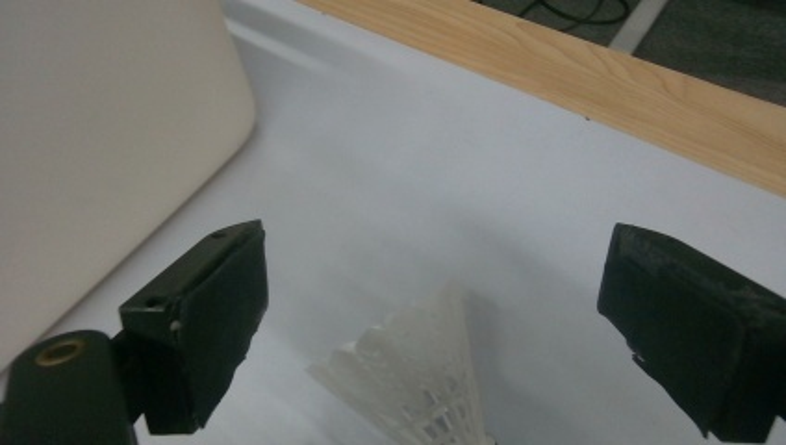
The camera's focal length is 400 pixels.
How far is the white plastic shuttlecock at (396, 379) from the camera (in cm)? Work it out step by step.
Physical size: about 6.0 cm
Endpoints: (334, 392), (472, 365)
Size in pixels = sqrt((472 - 334)^2 + (392 - 365)^2) = 141 px
Depth = focal length * physical size / size in pixels = 400 * 6.0 / 141 = 17.0 cm
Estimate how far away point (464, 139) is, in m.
0.234
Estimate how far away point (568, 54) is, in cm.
29.7
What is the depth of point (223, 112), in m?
0.199
